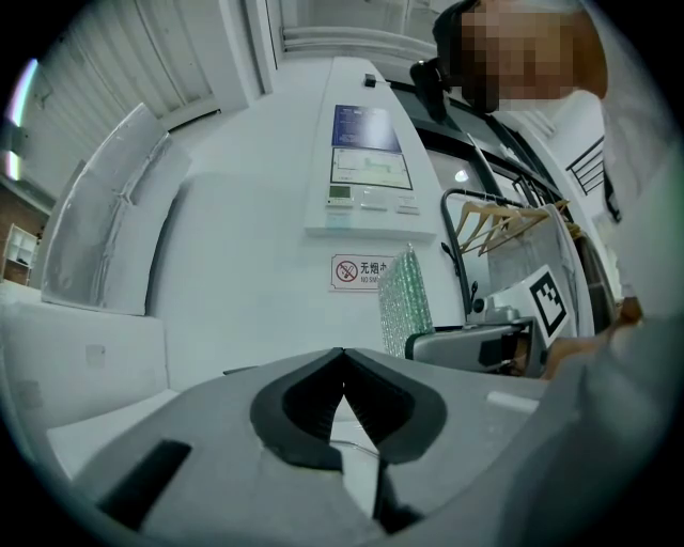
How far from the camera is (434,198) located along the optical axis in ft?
1.722

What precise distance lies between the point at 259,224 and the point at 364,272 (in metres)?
0.383

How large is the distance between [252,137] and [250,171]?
291 mm

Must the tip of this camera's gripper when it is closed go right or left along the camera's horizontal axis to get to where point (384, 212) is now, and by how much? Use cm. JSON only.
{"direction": "right", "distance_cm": 12.2}

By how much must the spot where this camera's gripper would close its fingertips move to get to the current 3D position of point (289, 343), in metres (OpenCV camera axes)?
(-0.154, 0.146, 0.299)

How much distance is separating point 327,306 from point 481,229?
2.567 feet

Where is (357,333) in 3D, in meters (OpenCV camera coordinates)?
(0.041, 0.175, 0.429)

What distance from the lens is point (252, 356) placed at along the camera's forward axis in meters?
0.388

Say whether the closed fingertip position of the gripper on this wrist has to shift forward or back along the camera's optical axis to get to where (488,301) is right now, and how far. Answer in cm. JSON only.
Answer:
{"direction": "forward", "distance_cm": 4.1}

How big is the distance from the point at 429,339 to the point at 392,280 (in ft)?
0.228

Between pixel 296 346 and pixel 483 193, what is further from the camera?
pixel 483 193

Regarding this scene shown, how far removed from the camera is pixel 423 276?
0.473m

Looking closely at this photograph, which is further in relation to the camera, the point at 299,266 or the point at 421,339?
the point at 299,266

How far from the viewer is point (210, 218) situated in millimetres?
495

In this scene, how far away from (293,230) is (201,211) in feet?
1.374

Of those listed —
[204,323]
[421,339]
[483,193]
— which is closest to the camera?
[421,339]

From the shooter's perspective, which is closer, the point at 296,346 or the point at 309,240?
the point at 296,346

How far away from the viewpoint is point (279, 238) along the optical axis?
489mm

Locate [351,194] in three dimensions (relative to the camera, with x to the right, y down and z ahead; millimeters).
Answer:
(27, -246, 494)

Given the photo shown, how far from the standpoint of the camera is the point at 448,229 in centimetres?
49.0

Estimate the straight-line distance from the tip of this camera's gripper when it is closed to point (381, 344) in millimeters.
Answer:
362

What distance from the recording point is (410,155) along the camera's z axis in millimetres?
583

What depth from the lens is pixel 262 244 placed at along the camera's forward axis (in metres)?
0.481

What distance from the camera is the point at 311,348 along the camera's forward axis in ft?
1.341

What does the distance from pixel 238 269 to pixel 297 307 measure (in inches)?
8.83

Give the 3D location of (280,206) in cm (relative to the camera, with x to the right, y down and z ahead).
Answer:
(-21.5, -22.3, 51.9)

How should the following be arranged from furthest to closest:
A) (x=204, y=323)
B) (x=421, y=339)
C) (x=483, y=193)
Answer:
1. (x=483, y=193)
2. (x=204, y=323)
3. (x=421, y=339)
